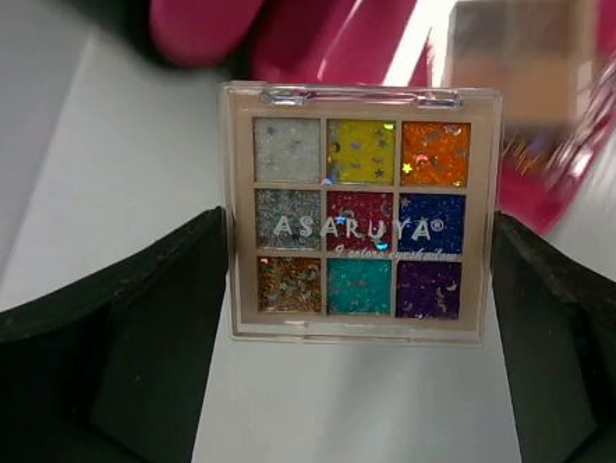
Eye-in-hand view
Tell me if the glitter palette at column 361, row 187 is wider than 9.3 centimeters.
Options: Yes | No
No
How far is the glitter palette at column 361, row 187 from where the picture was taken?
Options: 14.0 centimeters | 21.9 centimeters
14.0 centimeters
